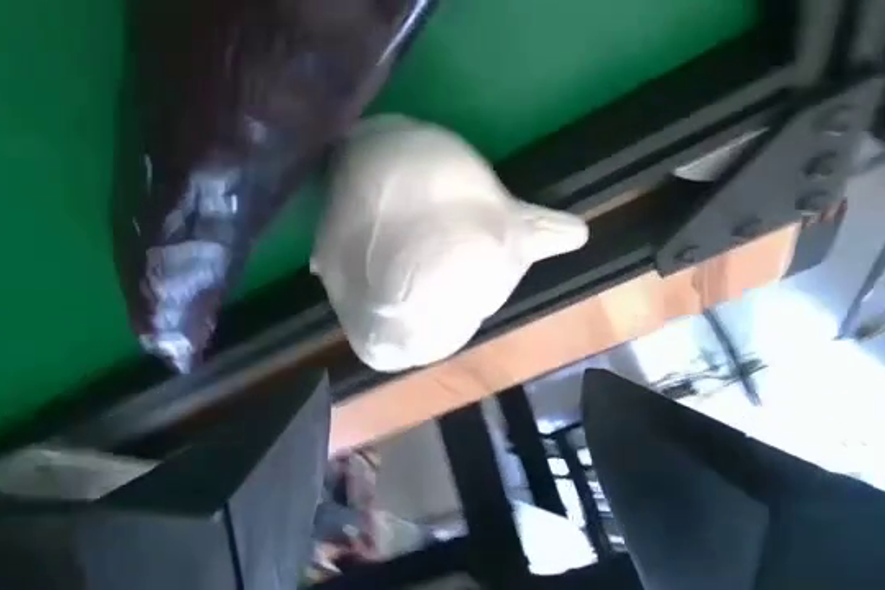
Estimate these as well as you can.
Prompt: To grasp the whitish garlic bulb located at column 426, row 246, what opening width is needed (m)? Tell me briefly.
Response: Approximately 0.048 meters.

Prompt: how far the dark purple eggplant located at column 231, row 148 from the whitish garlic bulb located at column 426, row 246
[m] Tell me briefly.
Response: I get 0.042 meters.

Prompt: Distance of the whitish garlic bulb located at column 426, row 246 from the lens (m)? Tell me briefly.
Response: About 0.112 meters.

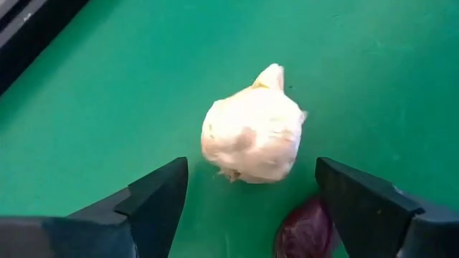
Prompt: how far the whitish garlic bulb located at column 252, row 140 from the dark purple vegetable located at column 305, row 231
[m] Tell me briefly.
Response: I get 0.049 meters.

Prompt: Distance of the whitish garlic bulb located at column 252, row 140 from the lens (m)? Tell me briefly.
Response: About 0.093 meters.

